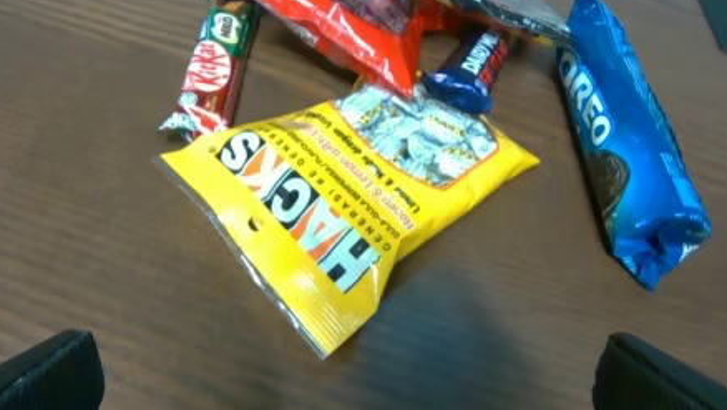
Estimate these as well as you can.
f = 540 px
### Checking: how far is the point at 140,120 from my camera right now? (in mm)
278

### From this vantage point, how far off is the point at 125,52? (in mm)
306

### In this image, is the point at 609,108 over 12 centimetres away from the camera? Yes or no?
Yes

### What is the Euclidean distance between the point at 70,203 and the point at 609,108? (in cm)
27.6

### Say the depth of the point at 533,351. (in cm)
24.1

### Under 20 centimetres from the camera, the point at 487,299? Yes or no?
No

